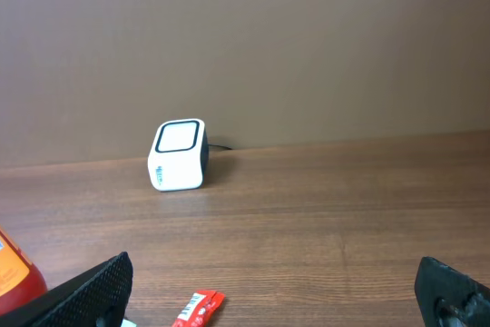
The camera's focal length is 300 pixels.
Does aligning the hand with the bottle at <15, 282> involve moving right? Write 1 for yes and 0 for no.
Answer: 0
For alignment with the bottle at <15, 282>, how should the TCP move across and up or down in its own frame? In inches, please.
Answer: left by 9.5in, then down by 5.6in
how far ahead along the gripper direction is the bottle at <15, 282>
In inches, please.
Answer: about 5.0in
